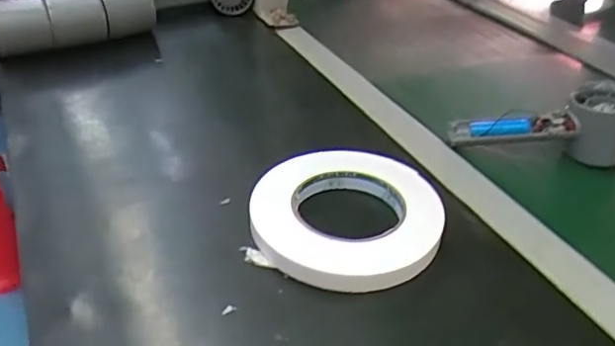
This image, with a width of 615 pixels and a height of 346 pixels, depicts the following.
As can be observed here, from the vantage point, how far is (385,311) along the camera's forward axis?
347 millimetres

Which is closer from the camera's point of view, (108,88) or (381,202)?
(381,202)

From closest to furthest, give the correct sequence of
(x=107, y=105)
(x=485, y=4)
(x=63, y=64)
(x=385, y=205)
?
(x=385, y=205), (x=63, y=64), (x=107, y=105), (x=485, y=4)

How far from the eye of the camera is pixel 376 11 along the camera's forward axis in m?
0.891

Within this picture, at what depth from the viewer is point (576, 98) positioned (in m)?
0.500

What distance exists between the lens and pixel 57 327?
1.090 feet

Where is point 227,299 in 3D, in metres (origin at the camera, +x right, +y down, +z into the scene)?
(-0.048, 0.077, 0.356)

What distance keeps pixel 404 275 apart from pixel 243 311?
104 mm

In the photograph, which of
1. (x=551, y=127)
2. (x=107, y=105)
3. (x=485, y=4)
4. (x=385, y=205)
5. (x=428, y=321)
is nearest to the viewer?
(x=428, y=321)

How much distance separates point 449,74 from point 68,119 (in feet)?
1.320

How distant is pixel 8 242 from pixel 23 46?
73.7 centimetres

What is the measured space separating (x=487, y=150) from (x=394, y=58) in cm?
32.2

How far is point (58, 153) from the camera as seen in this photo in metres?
0.469

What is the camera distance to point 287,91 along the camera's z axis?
589 millimetres

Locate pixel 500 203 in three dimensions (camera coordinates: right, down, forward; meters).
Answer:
(0.137, 0.021, 0.410)

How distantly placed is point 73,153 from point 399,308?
0.294 meters

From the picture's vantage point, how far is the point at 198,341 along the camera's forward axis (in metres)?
0.331

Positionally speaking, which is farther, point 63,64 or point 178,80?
point 178,80

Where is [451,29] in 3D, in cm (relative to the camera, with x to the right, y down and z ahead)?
(19.7, -19.7, 78.9)

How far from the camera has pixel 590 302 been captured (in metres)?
0.366

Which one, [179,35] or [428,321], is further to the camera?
[179,35]

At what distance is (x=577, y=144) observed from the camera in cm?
48.6

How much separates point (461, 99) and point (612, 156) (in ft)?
0.691
